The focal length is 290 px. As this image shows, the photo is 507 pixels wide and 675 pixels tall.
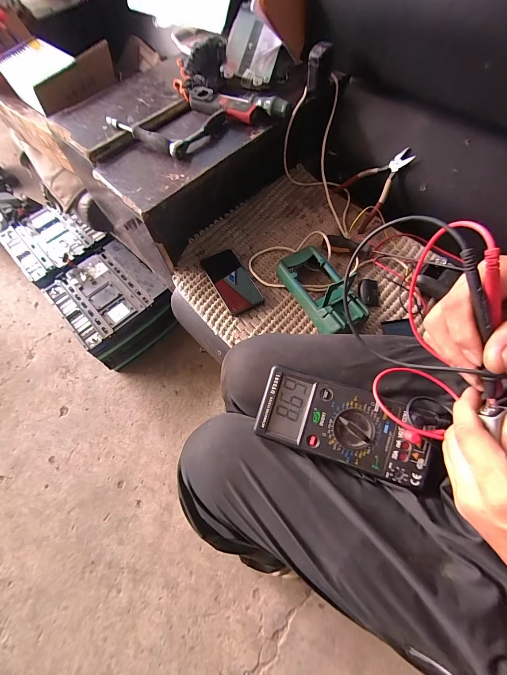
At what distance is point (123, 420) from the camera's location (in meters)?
0.880

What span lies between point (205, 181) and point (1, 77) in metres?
0.755

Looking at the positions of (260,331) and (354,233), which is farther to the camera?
(354,233)

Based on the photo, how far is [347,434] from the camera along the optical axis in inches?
12.80

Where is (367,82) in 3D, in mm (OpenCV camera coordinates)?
(263, -587, 663)

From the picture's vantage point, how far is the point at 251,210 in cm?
74.7

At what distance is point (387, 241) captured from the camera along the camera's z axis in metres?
0.671

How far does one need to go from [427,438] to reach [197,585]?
2.327ft

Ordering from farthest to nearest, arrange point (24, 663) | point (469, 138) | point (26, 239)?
point (26, 239) > point (24, 663) > point (469, 138)

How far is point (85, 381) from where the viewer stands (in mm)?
945

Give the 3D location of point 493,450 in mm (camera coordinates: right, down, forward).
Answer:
(170, 80, 204)

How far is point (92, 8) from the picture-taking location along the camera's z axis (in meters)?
0.935

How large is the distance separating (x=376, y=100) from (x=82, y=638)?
1408 millimetres

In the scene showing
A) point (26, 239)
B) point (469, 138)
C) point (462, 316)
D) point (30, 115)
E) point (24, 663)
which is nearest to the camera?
point (462, 316)

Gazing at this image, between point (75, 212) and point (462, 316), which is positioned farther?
point (75, 212)

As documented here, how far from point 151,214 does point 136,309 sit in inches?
15.02

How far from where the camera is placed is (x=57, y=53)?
0.780 metres

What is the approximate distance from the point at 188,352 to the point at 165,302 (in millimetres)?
190

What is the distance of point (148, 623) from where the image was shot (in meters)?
0.676

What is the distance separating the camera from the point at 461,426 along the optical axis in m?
0.226

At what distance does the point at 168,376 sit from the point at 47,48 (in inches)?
38.21

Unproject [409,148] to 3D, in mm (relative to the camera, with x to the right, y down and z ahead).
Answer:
(332, -402, 614)

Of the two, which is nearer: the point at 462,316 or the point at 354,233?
the point at 462,316
